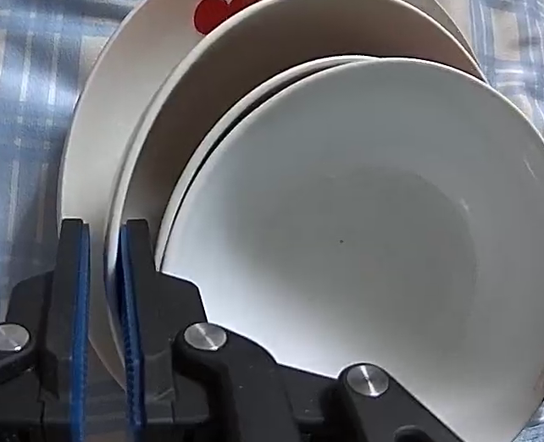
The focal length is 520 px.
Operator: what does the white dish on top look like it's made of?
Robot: it looks like glazed ceramic.
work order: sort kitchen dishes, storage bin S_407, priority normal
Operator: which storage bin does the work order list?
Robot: the work order lists storage bin S_407.
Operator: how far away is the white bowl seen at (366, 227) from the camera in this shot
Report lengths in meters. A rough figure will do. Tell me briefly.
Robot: Roughly 0.15 m.
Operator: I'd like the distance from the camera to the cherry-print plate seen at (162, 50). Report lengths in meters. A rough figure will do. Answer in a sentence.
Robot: It's 0.15 m away.
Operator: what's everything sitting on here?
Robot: it's all on a blue and white checked cloth.
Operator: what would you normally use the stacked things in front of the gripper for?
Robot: serving or eating food
